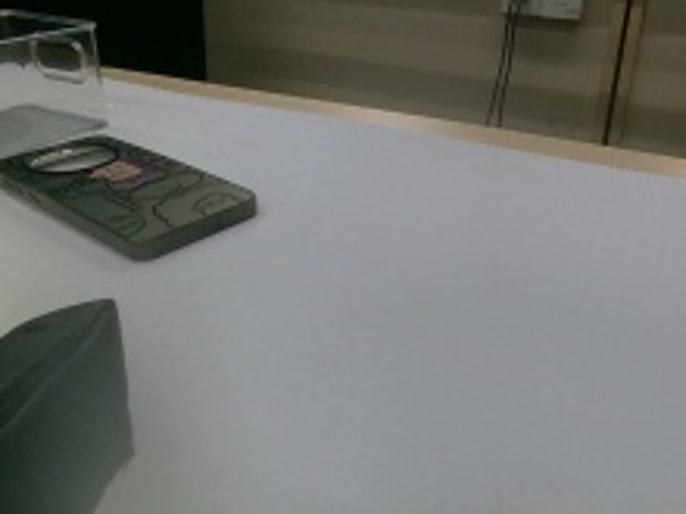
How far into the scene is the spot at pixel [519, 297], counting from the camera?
around 29.9 centimeters
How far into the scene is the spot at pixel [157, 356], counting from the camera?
around 26.8 centimeters
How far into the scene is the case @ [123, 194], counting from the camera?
around 37.9 centimeters
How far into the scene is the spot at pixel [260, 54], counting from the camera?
around 182.1 centimeters
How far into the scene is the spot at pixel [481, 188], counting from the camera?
around 41.1 centimeters
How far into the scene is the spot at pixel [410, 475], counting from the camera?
around 20.9 centimeters
